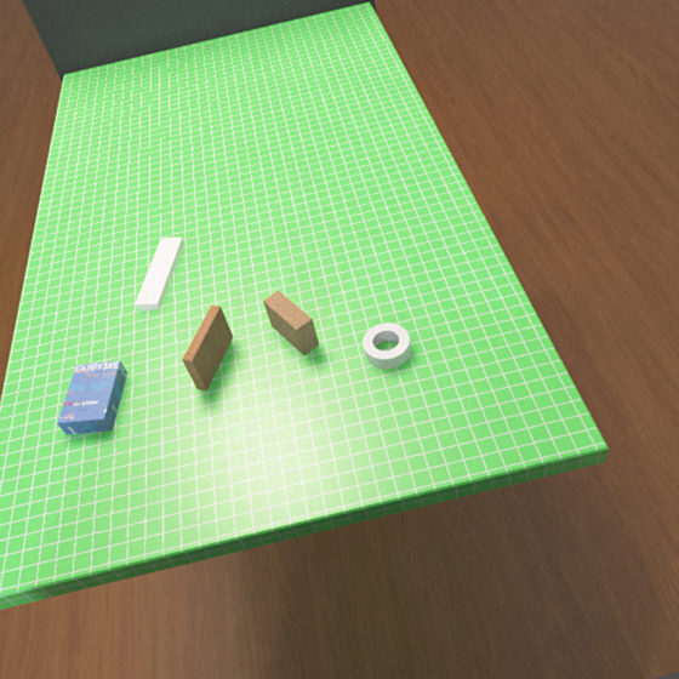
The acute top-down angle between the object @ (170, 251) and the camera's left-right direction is 84 degrees.
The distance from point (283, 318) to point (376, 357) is 4.7 inches.
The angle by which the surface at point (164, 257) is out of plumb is 90 degrees.
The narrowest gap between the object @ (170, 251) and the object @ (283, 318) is 6.5 inches.
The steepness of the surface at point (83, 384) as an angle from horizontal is 0 degrees.
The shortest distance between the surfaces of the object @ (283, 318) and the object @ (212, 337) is 2.0 inches.
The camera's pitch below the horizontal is 48 degrees.
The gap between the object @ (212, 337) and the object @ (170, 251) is 4.5 inches.
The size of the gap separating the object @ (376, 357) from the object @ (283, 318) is 2.3 inches.
